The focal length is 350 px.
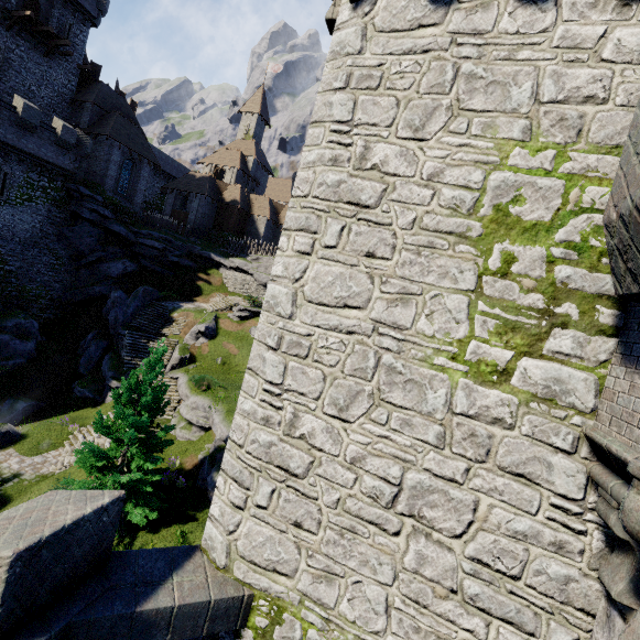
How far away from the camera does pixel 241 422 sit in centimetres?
508

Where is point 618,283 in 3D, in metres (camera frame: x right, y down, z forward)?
(2.51, -0.31, 3.05)

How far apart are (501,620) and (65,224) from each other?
3921 centimetres

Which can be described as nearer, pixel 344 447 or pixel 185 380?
pixel 344 447

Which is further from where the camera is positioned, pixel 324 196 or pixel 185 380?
pixel 185 380

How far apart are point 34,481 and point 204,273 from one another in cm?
2553

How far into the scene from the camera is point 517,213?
4015 millimetres

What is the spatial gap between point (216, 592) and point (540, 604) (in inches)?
150

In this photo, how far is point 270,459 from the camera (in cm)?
483

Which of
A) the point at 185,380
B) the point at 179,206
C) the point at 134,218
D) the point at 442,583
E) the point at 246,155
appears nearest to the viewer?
the point at 442,583

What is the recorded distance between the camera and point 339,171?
4.61 m

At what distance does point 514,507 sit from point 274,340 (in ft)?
11.0

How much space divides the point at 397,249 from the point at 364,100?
2.03 m

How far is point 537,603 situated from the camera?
3.93 meters

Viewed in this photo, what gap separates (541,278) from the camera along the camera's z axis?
3.94m

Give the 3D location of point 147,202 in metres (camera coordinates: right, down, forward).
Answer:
(-27.32, -18.67, 53.94)

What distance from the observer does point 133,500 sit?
544 inches

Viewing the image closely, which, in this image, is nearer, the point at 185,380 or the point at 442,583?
the point at 442,583

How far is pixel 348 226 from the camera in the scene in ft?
15.0

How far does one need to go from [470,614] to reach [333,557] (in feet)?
5.25

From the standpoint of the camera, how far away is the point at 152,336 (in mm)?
28960

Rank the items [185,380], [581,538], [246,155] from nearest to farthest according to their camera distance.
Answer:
[581,538] < [185,380] < [246,155]

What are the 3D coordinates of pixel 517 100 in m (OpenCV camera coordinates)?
(2.25, -2.51, 4.03)
